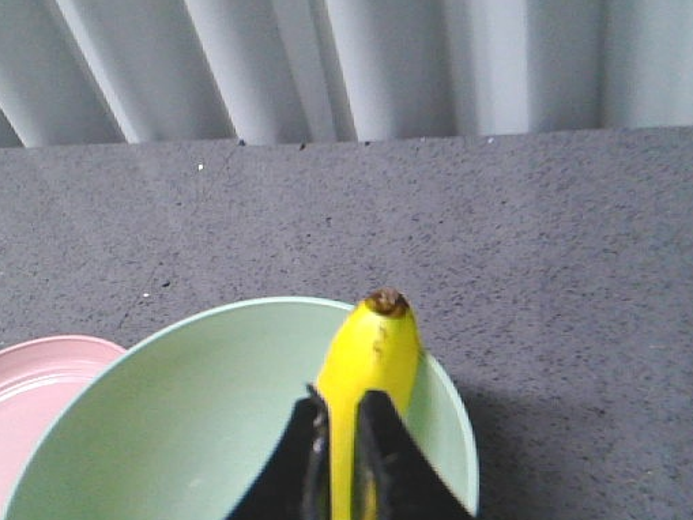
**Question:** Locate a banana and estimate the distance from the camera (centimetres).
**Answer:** (372,346), 27.1 cm

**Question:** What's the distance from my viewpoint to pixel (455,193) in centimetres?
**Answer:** approx. 52.8 cm

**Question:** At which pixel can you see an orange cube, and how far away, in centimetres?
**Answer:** orange cube not found

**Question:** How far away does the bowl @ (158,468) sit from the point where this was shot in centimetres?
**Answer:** approx. 34.4 cm

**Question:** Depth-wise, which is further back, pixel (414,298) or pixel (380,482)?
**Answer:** pixel (414,298)

